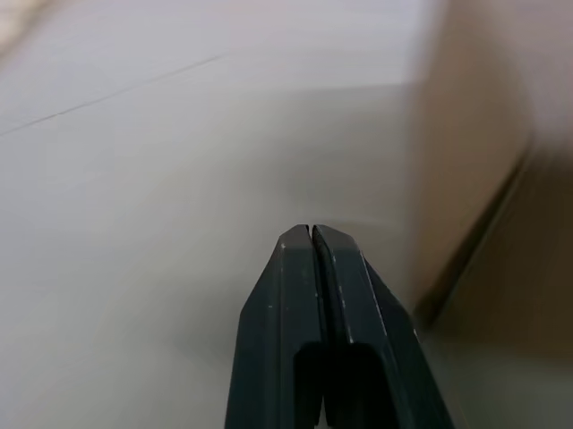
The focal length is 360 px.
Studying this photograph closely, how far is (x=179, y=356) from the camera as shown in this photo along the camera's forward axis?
81mm

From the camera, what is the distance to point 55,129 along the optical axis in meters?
0.16

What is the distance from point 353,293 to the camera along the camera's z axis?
64 millimetres

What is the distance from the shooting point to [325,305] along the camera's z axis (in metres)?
0.07

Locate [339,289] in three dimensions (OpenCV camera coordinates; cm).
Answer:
(1.0, 1.3, 6.5)

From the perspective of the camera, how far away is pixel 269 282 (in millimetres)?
69

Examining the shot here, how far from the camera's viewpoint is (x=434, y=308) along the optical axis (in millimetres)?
82

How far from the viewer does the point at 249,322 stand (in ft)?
0.20

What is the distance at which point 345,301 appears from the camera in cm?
6.2

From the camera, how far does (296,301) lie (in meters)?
0.06
